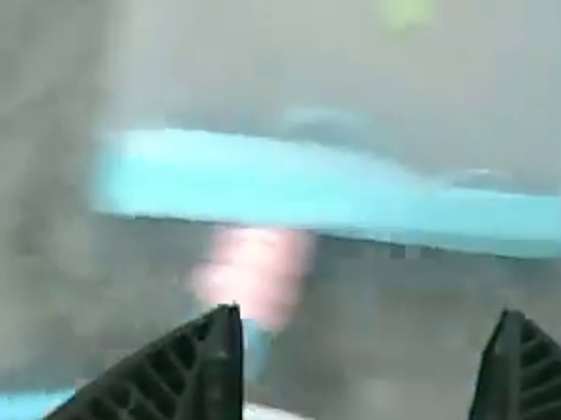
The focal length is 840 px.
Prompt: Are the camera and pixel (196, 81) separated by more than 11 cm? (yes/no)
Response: Yes.

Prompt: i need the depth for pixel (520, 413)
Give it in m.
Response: About 0.106 m.

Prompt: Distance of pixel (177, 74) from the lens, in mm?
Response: About 199 mm.

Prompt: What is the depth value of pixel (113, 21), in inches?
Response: About 7.8 in.

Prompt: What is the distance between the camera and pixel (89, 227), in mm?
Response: About 199 mm.

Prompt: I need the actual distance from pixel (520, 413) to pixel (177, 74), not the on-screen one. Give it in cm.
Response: About 12.2 cm.

